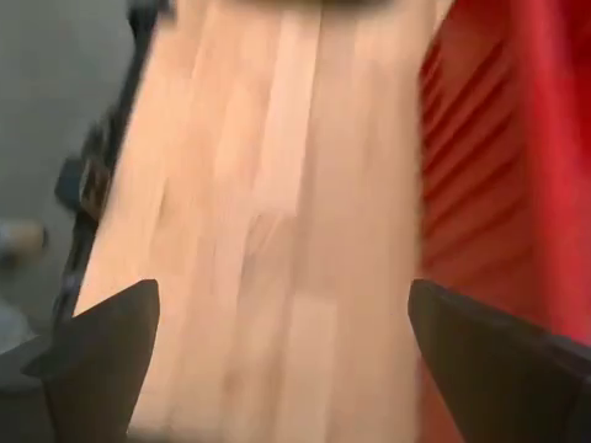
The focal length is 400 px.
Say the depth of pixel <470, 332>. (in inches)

Approx. 3.4 inches

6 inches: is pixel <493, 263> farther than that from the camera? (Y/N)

Y

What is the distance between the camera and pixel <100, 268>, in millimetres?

Approx. 365 millimetres

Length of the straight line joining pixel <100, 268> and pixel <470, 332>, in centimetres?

Approx. 35.8 centimetres

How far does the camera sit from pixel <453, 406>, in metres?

Approx. 0.093 metres

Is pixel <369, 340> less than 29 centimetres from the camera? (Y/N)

N

